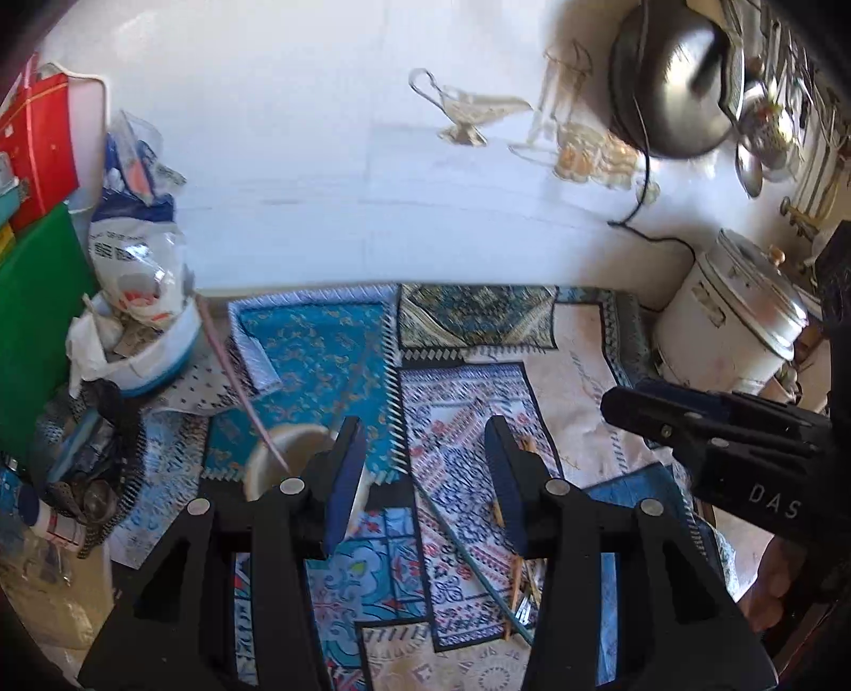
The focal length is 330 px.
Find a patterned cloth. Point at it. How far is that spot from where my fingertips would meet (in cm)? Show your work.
Where the fingertips would meet: at (425, 427), depth ≈ 13.1 cm
Patterned cloth: at (439, 318), depth ≈ 47.1 cm
Forward = object depth − fingertip depth = 47.1 − 13.1 = 34.0 cm
Right of the fingertips ≈ 1.9 cm
Down from the fingertips ≈ -7.0 cm
Straight-line distance = √(forward² + right² + down²) = √(34.0² + 1.9² + (-7.0)²) = 34.8 cm
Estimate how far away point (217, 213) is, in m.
0.316
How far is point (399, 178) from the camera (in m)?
0.332
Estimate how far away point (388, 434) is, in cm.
34.6
